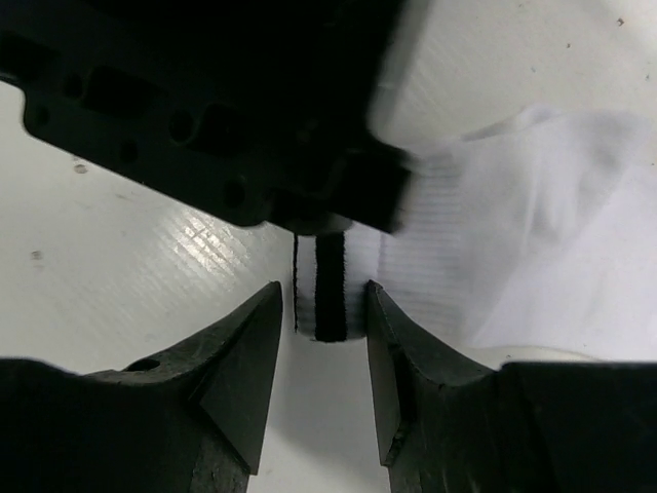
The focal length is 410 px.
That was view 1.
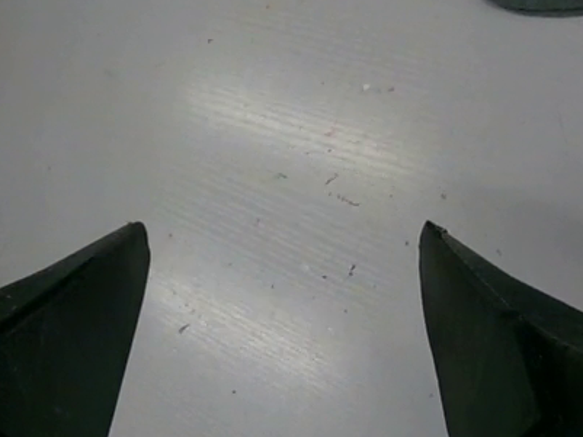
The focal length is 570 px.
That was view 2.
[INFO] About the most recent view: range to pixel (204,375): 0.342 meters
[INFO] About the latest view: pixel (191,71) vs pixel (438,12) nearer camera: pixel (438,12)
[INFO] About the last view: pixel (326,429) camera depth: 0.316 meters
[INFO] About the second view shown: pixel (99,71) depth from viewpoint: 0.389 meters
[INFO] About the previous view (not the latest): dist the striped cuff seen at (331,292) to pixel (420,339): 0.063 meters
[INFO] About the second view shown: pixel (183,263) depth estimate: 0.353 meters
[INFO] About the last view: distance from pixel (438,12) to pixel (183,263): 0.211 meters
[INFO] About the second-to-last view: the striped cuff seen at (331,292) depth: 0.151 meters
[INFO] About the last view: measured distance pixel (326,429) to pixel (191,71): 0.229 meters
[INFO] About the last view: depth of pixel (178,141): 0.363 meters
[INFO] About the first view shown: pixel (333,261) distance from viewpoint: 0.151 meters
